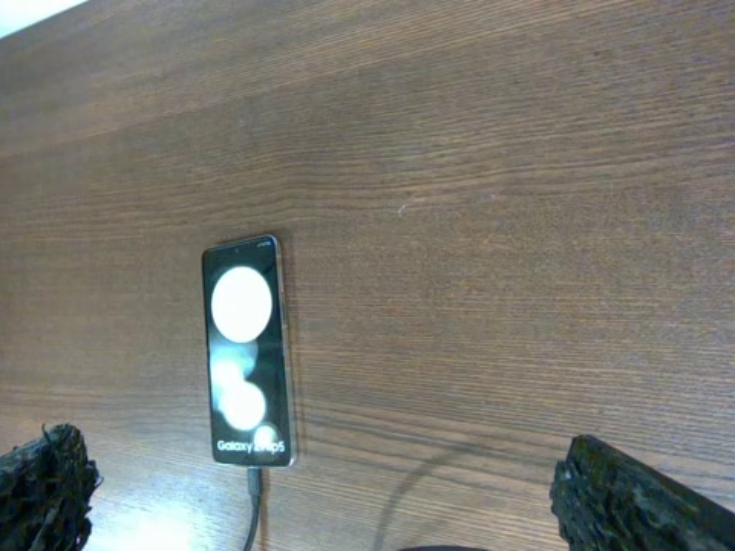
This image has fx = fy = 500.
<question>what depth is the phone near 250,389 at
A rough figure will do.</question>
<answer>Roughly 361 mm</answer>
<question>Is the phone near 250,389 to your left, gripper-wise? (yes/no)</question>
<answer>Yes</answer>
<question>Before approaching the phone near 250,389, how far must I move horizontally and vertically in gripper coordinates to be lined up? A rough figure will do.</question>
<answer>Left: 59 mm, then down: 155 mm</answer>
